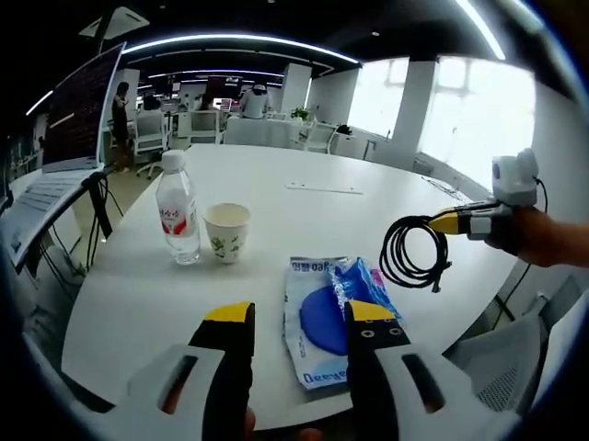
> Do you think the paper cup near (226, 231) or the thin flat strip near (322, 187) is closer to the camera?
The paper cup.
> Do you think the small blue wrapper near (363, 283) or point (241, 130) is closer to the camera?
The small blue wrapper near (363, 283).
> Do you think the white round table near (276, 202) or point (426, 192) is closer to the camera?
The white round table near (276, 202).
